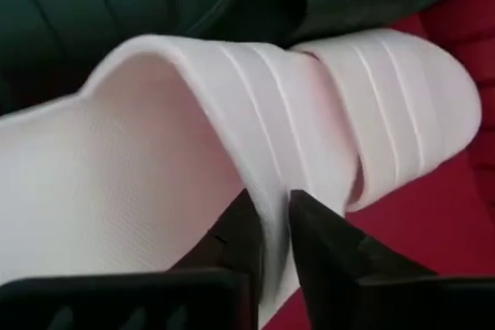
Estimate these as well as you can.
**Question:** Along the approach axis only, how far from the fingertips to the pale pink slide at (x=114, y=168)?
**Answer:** 0.8 inches.

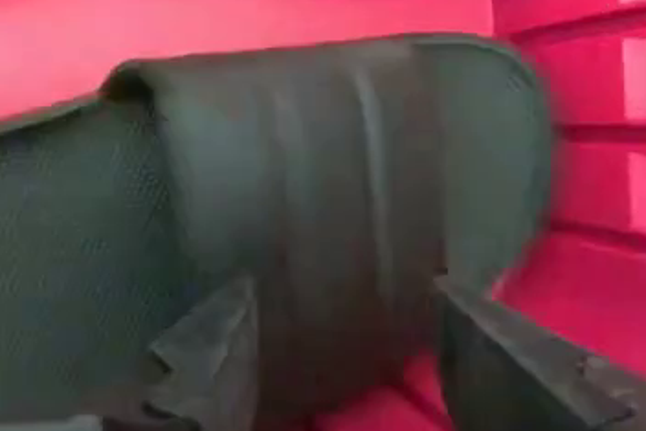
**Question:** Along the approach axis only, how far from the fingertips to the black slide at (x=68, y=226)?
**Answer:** 0.9 inches.

